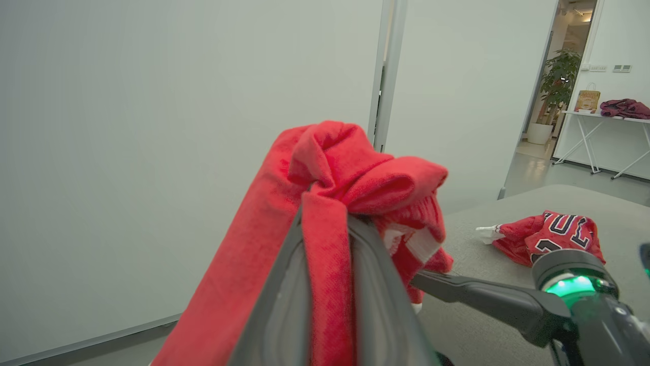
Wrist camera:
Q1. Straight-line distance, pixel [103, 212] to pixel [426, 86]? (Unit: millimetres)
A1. About 916 mm.

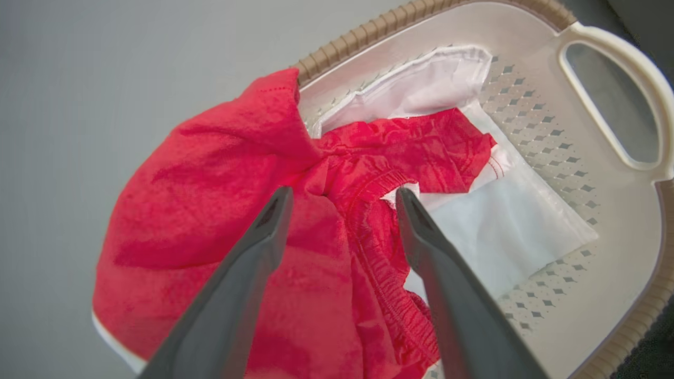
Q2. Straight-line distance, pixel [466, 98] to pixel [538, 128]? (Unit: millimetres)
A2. About 65 mm.

